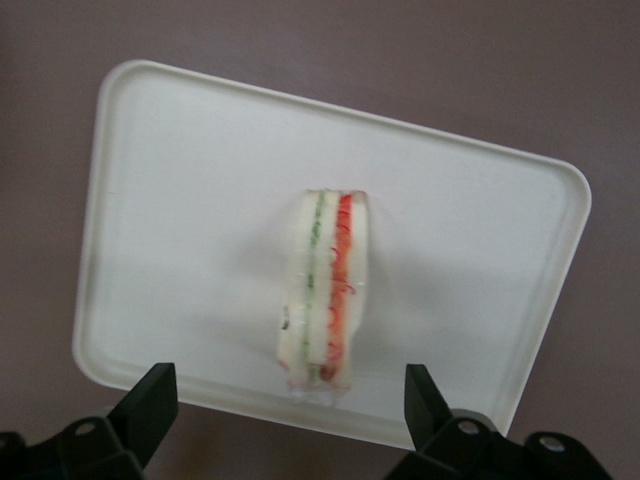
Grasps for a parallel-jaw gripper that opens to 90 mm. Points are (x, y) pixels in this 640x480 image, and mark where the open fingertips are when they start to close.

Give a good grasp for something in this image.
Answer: [[272, 280], [378, 293]]

